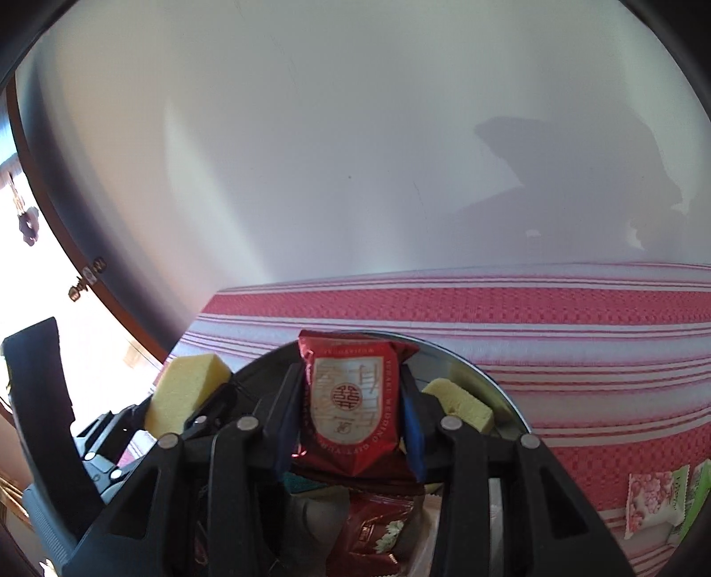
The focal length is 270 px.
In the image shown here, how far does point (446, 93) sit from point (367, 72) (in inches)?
2.73

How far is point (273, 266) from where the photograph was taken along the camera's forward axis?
403 mm

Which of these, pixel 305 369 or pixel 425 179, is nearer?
pixel 305 369

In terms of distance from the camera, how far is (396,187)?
253mm

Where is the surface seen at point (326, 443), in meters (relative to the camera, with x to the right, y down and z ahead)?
(-0.007, 0.049, 0.086)

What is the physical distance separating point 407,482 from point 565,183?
270 millimetres

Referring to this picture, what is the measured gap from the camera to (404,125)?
20.3 cm

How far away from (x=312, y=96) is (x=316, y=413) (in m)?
0.260

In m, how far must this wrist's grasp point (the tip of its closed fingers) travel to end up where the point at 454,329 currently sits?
0.182

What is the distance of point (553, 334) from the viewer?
0.214 metres

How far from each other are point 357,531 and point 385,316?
24.0 cm

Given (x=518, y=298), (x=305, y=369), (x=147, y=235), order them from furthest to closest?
(x=147, y=235) > (x=518, y=298) > (x=305, y=369)

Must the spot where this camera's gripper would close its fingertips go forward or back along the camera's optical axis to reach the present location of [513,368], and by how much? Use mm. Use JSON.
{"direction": "forward", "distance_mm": 83}

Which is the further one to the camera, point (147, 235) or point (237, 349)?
point (147, 235)

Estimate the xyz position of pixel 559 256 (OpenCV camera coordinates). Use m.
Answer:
(0.232, -0.049, 0.232)

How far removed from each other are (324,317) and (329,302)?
0.085 ft

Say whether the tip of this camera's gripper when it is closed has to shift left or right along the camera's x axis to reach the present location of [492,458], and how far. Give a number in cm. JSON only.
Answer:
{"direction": "right", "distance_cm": 4.0}

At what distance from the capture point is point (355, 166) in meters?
0.249

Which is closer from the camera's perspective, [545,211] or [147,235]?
[545,211]

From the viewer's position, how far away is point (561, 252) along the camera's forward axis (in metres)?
0.228

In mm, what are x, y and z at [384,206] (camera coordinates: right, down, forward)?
(38, -99, 274)

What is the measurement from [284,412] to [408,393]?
42 millimetres

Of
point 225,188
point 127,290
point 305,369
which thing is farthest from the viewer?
point 127,290

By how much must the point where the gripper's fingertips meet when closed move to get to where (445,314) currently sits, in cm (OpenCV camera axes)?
(10.8, -2.2, 16.4)

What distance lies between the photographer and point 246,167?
28.6 cm

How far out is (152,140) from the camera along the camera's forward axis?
282mm

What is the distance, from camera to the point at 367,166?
246 millimetres
